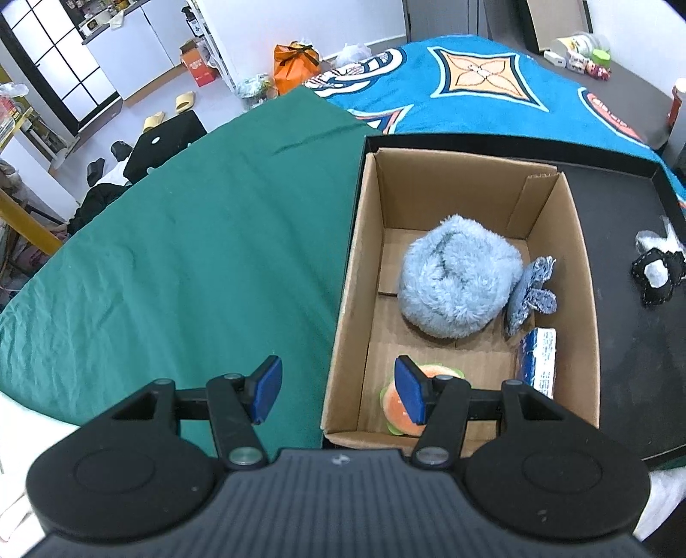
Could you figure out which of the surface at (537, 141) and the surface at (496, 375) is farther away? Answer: The surface at (537, 141).
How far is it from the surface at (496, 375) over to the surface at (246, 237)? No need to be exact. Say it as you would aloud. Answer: Two hundred seventy millimetres.
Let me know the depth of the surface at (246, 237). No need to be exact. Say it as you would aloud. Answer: Three hundred twenty-six millimetres.
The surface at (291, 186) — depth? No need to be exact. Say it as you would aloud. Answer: Three hundred forty-four millimetres.
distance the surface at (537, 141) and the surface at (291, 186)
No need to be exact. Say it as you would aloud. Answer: Two hundred seventy-six millimetres.
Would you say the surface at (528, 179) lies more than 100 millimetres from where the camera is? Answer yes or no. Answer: Yes.
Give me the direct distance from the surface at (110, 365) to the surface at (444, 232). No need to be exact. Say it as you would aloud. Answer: Three hundred seventy-four millimetres.
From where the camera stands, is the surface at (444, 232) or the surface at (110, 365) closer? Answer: The surface at (444, 232).
